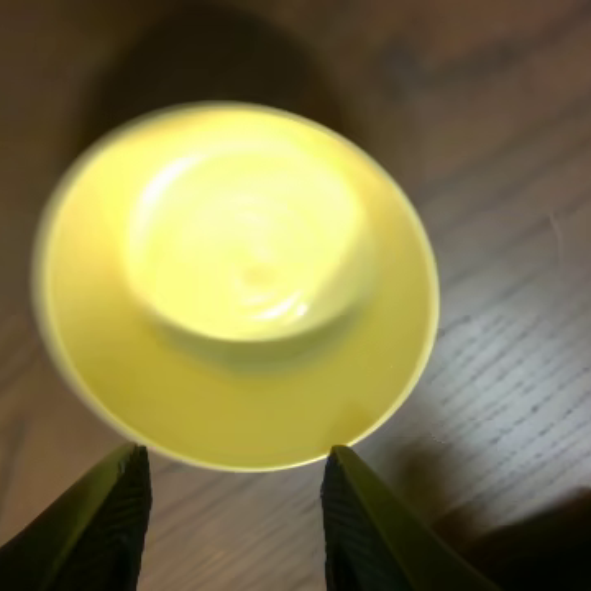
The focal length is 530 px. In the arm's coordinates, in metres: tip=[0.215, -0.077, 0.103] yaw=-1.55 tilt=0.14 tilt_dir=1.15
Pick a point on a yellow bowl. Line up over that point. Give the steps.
Yellow bowl: at (235, 279)
Where the gripper would land: (268, 278)
Error right in the image ~ -0.012 m
Error up in the image ~ -0.002 m
Image right, in the arm's axes = (cos(yaw), sin(yaw)) = (cos(-1.55), sin(-1.55)) = (0.021, -1.000)
Image up, in the arm's axes = (-sin(yaw), cos(yaw)) = (1.000, 0.021)
Move = error right * image right + error up * image up = -0.012 * (0.021, -1.000) + (-0.002) * (1.000, 0.021) = (-0.002, 0.012) m
Goal = tip + move = (0.215, -0.077) + (-0.002, 0.012) = (0.213, -0.065) m
Length of the move = sqrt((-0.002)**2 + 0.012**2) = 0.012 m
Already lined up (within 0.02 m)? 0.012 < 0.02, so yes
